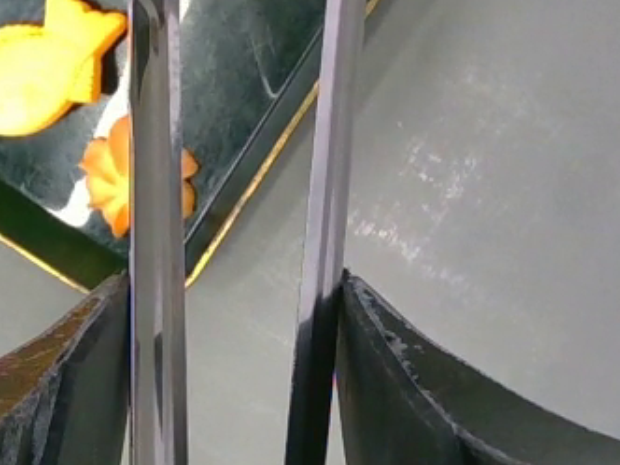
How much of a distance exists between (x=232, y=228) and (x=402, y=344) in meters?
0.170

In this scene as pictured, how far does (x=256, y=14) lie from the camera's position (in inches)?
9.58

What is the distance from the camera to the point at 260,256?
0.902ft

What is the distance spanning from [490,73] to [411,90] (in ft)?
0.087

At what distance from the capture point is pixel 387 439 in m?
0.099

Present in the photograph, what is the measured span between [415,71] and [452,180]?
0.040 m

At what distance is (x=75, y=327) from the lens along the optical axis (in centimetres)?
11.1

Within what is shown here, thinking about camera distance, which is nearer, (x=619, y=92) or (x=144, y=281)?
(x=144, y=281)

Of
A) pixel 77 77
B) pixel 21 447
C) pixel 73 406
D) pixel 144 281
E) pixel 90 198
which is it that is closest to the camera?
pixel 21 447

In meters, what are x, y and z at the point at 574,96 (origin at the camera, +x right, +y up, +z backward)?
(0.088, 0.046, -0.250)

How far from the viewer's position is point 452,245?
269 millimetres

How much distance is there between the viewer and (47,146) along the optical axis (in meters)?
0.263

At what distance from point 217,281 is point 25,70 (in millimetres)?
104

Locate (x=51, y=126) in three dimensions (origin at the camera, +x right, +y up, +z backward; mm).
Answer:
(-95, 39, -260)

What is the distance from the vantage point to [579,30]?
0.797ft

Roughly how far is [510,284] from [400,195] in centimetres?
5.2

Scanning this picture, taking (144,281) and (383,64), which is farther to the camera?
(383,64)

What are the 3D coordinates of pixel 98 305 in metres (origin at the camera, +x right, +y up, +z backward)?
(-0.036, -0.012, -0.121)

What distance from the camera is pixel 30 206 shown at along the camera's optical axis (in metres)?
0.268

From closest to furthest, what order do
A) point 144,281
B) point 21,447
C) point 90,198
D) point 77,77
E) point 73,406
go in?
point 21,447 → point 73,406 → point 144,281 → point 77,77 → point 90,198

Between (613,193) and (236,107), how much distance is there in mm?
134

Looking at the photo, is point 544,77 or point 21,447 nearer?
point 21,447

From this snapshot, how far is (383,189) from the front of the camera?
0.264 m
